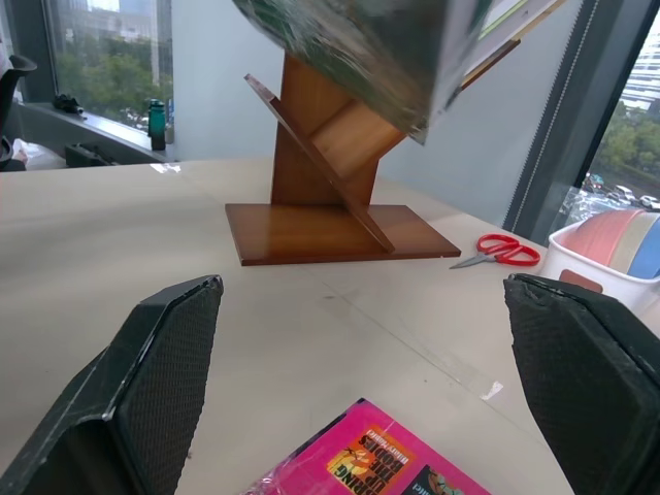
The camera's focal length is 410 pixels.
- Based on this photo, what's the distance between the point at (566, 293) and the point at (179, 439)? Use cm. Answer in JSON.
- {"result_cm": 7.9}
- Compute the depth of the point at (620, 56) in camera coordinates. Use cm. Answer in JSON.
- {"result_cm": 64.6}
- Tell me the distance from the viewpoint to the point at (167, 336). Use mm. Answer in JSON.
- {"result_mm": 71}
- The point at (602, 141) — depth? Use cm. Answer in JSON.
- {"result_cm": 70.2}
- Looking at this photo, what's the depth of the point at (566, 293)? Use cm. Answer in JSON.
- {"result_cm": 7.9}
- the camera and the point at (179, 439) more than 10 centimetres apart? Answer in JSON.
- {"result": false}
